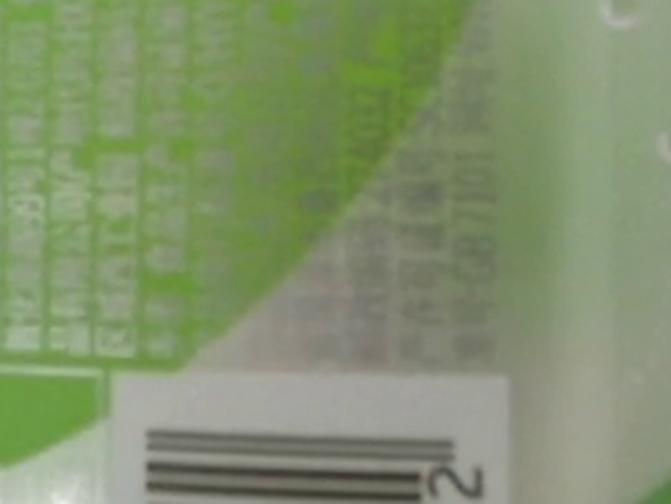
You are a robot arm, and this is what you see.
how far is it the point at (403, 212) to the green label located at (270, 24) 11 mm
Can you tell how far the point at (450, 150) is from the camera? 46 mm from the camera.
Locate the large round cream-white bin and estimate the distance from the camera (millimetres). The camera can't see the large round cream-white bin from here.
What distance separates the point at (486, 103) from the camera? Estimated at 46 mm.
